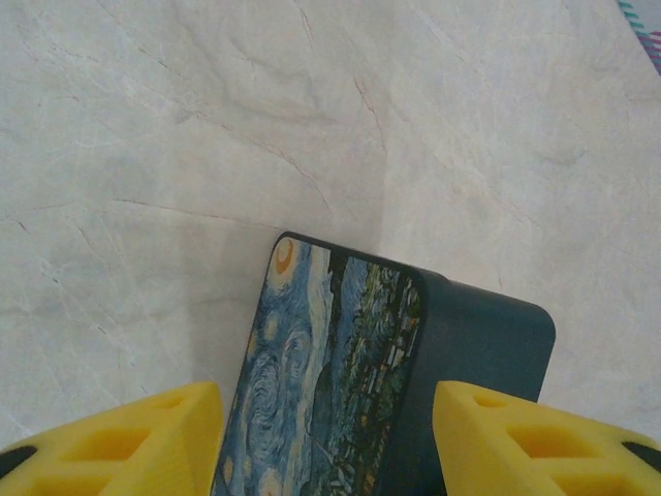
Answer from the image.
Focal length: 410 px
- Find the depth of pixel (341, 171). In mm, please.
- Roughly 246 millimetres.
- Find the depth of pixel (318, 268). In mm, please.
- Roughly 182 millimetres.
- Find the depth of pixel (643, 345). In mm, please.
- Roughly 435 millimetres.
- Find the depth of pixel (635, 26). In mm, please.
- Roughly 352 millimetres.
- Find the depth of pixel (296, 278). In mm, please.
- Roughly 197 millimetres.
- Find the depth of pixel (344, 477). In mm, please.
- Roughly 137 millimetres.
